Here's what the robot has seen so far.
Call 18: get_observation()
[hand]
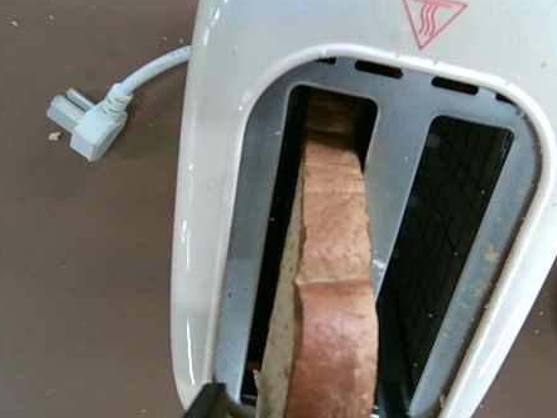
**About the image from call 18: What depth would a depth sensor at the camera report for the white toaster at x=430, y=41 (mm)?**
123

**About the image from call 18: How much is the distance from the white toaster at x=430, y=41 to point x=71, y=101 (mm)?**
238

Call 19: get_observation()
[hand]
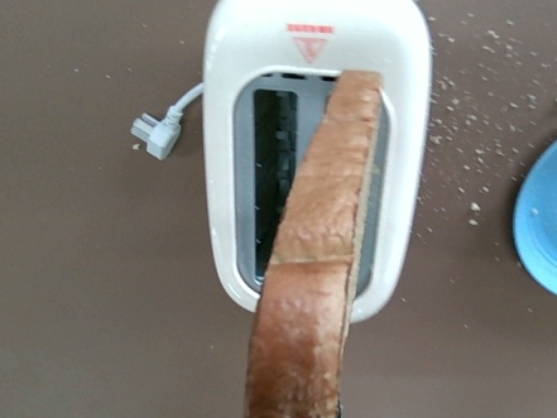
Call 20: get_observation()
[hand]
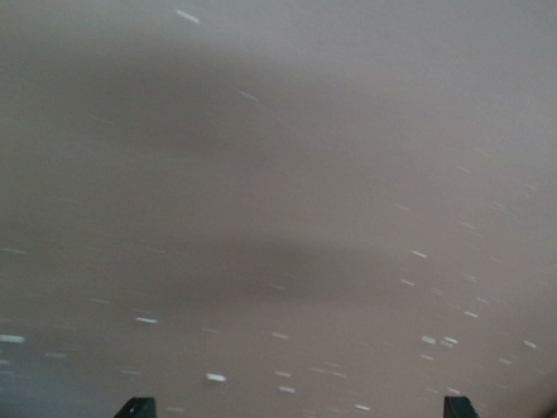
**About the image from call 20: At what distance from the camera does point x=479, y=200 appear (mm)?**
270

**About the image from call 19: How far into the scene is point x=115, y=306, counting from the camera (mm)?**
569

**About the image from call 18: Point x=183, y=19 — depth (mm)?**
283

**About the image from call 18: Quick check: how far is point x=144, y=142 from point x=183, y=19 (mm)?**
79

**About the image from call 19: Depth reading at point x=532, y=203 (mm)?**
424

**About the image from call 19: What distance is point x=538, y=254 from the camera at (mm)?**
440

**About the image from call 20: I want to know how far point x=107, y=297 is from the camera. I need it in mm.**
251

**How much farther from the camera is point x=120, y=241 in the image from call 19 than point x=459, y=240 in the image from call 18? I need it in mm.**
369

